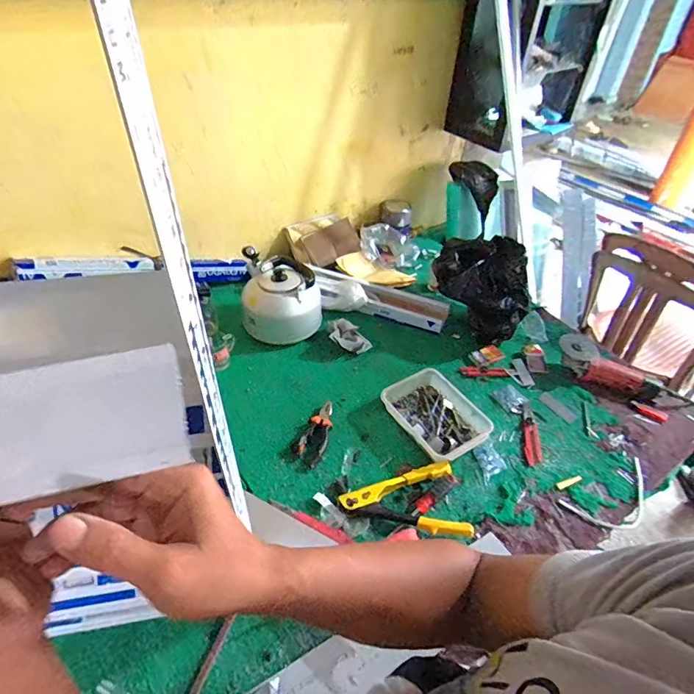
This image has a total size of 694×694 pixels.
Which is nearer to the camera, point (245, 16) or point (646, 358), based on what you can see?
point (245, 16)

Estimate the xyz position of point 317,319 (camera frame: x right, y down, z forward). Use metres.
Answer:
(-0.082, -0.077, 1.213)

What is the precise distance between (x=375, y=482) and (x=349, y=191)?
3.570ft

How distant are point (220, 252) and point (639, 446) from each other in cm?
129.5

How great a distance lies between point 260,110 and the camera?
1221 mm

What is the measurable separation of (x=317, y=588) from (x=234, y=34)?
4.060 feet

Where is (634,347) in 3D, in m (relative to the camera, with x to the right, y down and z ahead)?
(1.095, 0.001, 1.648)

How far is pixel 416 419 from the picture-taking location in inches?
39.68

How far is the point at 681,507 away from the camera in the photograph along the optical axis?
1.62 metres

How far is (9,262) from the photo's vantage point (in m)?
1.05

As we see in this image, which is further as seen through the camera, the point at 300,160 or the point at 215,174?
the point at 300,160

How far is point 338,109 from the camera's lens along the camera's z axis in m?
1.36

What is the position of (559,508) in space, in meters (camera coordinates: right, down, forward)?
(0.434, 0.329, 0.880)

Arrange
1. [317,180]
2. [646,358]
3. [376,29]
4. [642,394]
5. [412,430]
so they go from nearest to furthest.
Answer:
[412,430] → [642,394] → [376,29] → [317,180] → [646,358]

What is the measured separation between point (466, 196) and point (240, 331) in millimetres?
1060

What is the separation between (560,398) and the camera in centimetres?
111.1

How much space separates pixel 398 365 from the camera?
117.1 cm

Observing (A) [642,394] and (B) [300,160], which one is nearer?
(A) [642,394]

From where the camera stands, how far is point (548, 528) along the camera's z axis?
844 millimetres

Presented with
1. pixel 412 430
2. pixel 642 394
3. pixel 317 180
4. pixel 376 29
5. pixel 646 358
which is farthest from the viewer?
pixel 646 358

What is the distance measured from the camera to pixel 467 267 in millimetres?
1198

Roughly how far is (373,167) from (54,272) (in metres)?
1.06

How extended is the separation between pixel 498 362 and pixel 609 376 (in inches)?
10.86
